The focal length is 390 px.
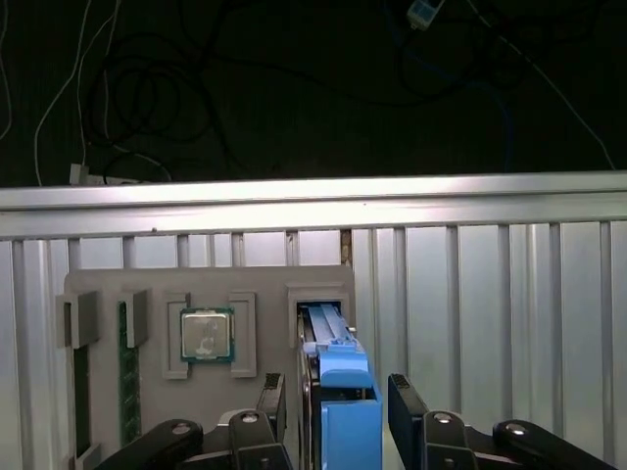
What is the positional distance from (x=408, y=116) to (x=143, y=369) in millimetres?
1014

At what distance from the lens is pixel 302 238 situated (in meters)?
0.282

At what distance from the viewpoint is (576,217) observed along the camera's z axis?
28.8 centimetres

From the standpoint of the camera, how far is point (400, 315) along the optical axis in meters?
0.285

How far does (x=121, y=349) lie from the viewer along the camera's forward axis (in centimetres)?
24.7

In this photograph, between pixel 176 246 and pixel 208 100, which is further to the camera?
pixel 208 100

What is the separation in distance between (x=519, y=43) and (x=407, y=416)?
1288 mm

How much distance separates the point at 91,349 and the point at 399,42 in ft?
3.638

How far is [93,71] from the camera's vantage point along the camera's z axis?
3.514 ft

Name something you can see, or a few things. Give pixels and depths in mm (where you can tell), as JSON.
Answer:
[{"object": "ribbed aluminium desk", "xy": [490, 313], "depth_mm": 288}, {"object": "grey parts tray", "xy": [246, 282], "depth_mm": 273}, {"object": "processor chip", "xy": [207, 336], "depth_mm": 261}, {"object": "disk", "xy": [333, 334]}]

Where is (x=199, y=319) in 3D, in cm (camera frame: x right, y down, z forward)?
(-7.7, 5.3, 26.0)

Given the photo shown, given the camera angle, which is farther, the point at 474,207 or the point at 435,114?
the point at 435,114

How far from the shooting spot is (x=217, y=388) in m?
0.273

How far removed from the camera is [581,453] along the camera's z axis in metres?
0.093

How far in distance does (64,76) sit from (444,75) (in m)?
1.070

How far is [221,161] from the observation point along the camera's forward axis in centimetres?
108.3

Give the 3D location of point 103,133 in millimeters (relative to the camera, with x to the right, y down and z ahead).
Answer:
(-588, -299, 1076)

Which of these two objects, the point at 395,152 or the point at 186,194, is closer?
the point at 186,194
